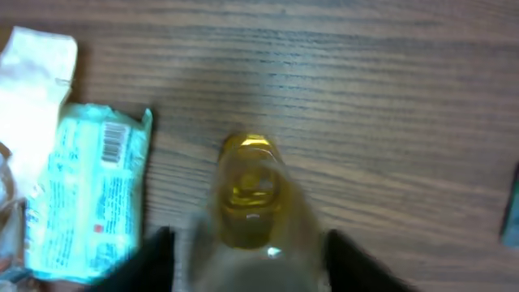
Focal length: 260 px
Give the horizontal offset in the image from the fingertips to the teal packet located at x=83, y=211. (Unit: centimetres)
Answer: left 11.6
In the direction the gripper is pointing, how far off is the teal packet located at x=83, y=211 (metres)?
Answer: 0.067
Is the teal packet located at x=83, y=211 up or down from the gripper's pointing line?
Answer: down
